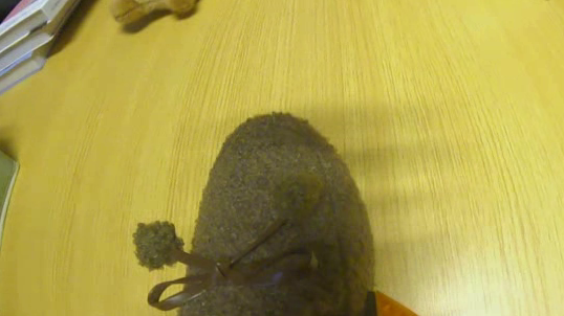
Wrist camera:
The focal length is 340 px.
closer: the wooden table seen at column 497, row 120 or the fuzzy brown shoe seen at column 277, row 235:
The fuzzy brown shoe
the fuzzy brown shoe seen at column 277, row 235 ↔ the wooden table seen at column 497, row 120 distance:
19.5 cm
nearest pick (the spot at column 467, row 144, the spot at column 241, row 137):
The spot at column 241, row 137
